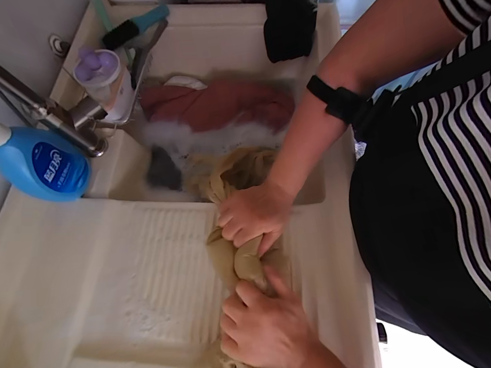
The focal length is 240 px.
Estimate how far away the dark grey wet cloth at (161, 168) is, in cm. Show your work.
Edges: (158, 145), (158, 187)
Actual size ≈ 10.3 cm
Apparent size = 187 − 145 = 42 px
Depth = focal length × actual size / apparent size = 240 × 10.3 / 42 = 58.9 cm
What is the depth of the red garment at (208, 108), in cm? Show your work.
Edges: (140, 105), (294, 105)
Actual size ≈ 41.0 cm
Apparent size = 294 − 140 = 154 px
Depth = focal length × actual size / apparent size = 240 × 41.0 / 154 = 63.9 cm
